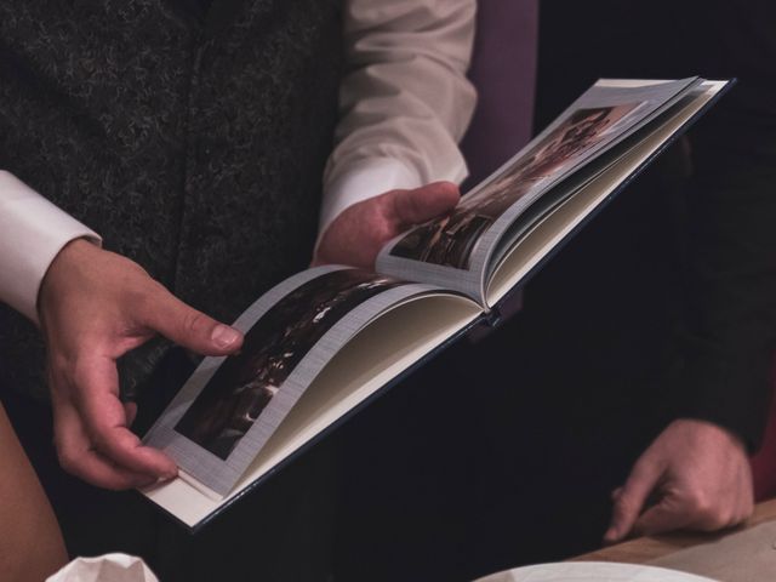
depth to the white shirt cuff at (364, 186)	127.5 centimetres
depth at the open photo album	90.4 centimetres
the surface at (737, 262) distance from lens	119.3 centimetres
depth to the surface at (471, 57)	142.9 centimetres
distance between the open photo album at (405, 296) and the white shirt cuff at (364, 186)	38.3 centimetres
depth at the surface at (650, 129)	97.9 centimetres
